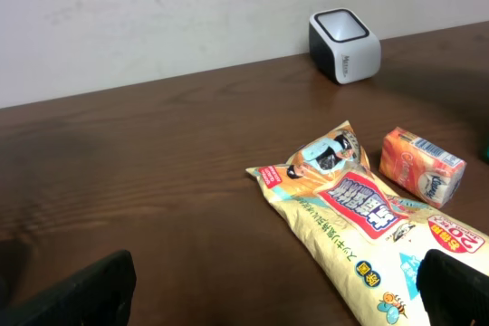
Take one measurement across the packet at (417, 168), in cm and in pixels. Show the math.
Physical size ≈ 5.2 cm
Endpoints: (406, 189), (432, 143)
Size in the image = √((432 − 406)² + (189 − 143)²) = 53 px
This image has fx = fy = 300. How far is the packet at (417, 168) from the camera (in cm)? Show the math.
Depth = focal length × physical size / size in the image = 300 × 5.2 / 53 = 29.4 cm
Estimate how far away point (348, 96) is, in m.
0.465
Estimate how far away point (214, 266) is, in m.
0.259
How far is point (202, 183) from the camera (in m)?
0.341
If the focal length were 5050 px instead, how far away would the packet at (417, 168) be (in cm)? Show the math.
Depth = focal length × physical size / size in the image = 5050 × 5.2 / 53 = 495.5 cm
